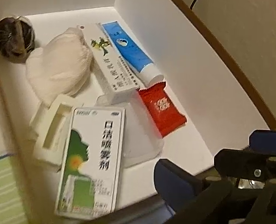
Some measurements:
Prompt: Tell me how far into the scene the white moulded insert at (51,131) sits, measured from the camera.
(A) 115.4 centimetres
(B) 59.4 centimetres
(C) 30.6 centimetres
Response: C

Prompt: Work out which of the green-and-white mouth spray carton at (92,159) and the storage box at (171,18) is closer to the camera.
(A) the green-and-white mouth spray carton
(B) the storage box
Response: A

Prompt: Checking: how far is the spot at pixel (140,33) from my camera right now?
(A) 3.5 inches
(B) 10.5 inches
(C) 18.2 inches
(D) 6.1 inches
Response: C

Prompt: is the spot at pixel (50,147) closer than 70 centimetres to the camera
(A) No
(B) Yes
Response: B

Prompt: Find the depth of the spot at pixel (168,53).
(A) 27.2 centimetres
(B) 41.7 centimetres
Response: B

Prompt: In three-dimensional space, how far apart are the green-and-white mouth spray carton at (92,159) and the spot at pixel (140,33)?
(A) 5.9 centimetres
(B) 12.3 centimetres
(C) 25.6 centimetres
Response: C

